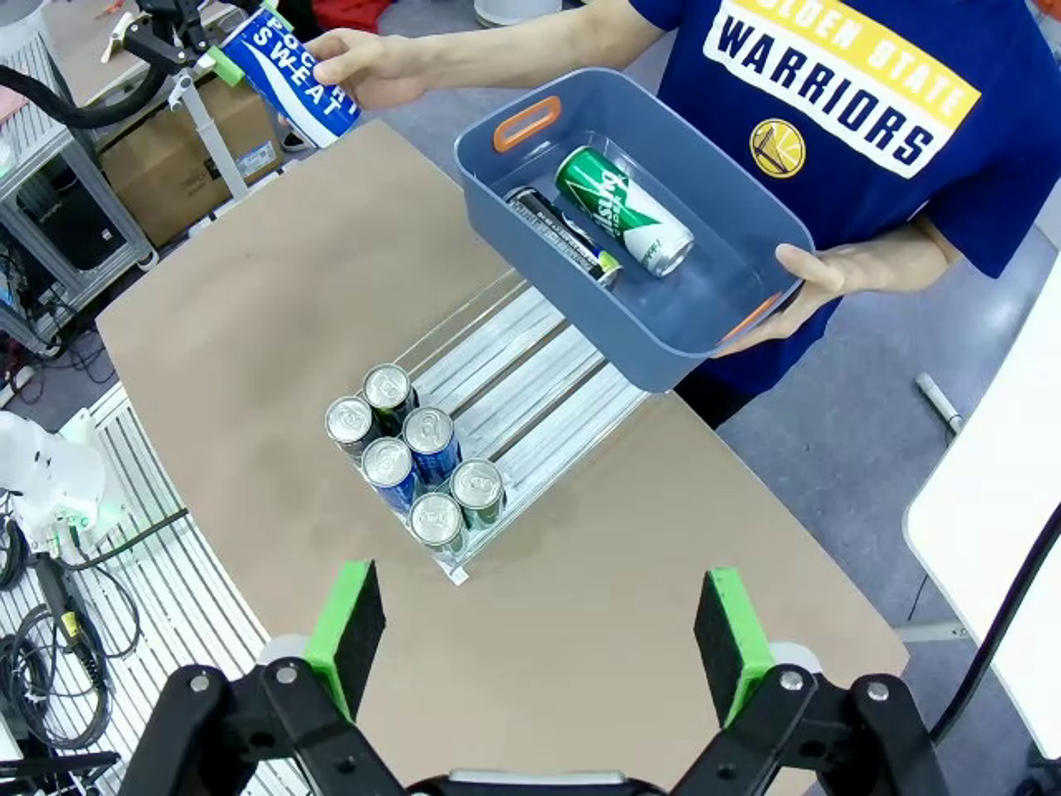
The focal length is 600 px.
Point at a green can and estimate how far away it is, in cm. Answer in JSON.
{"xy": [591, 181], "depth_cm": 51.0}
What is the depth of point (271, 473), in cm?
71.8
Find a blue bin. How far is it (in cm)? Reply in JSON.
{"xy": [717, 297], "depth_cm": 53.0}
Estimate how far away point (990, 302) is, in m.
1.965
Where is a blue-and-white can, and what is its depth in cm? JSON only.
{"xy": [428, 435], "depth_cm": 59.4}
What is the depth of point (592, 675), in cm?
65.1
